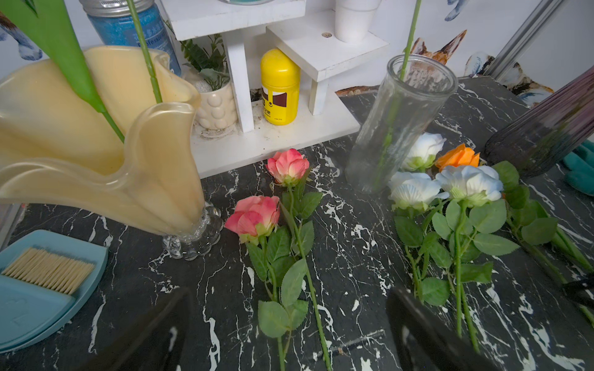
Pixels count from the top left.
If a grayscale depth render shows close things white and distant things black, which would be blacker, the creamy-yellow vase or the pink rose at pixel (x=252, y=222)?
=> The pink rose.
Would denying that the pink rose at pixel (x=252, y=222) is to the right of the creamy-yellow vase be a mistake?
=> Yes.
From the camera's viewpoint, would 'go left of the creamy-yellow vase' be a good hint for finding the pink rose at pixel (x=252, y=222)?
=> No.
If the arm drove the camera straight at either of the creamy-yellow vase or the pink rose at pixel (x=252, y=222) at the same speed, which would leave more time to stop before impact?
=> The pink rose.
